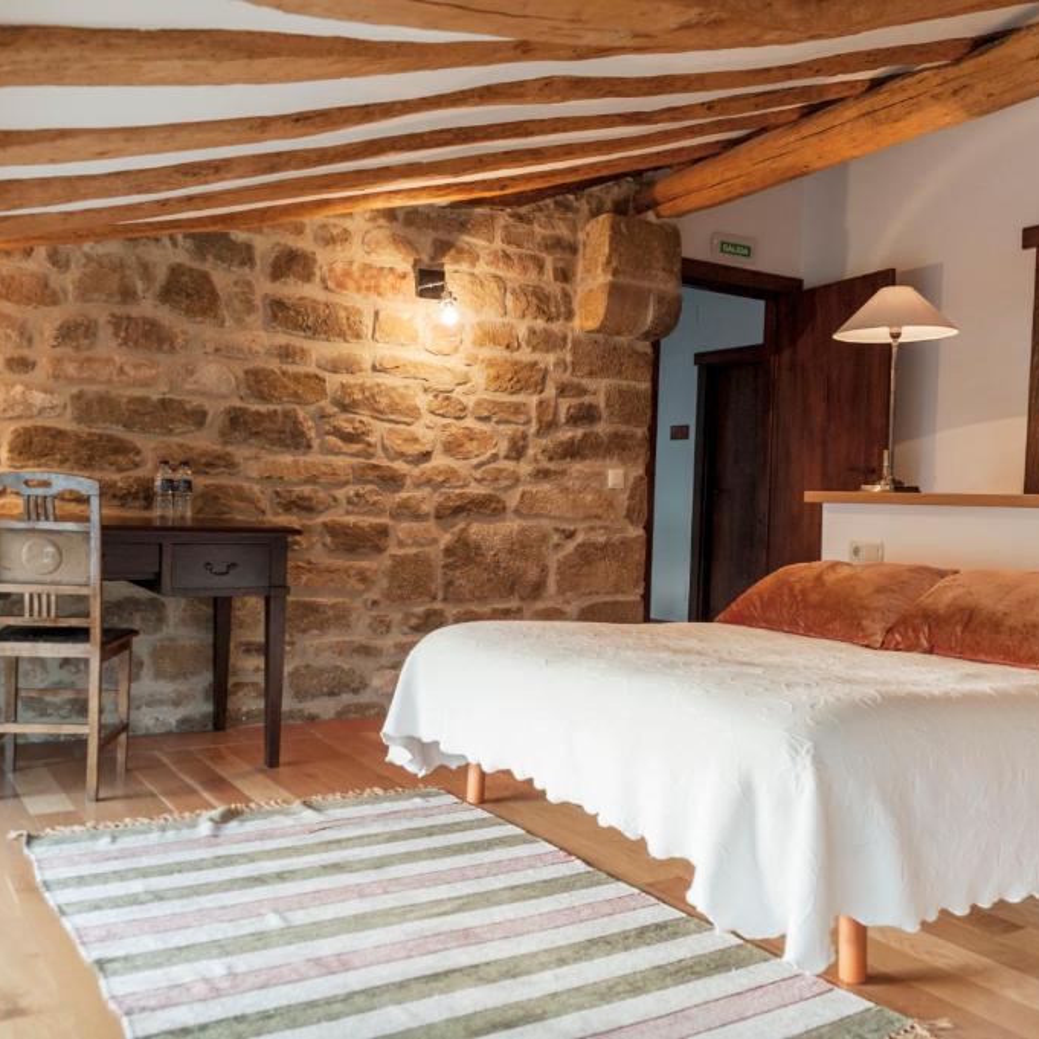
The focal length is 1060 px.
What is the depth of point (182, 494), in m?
3.908
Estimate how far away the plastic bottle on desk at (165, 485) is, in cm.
389.8
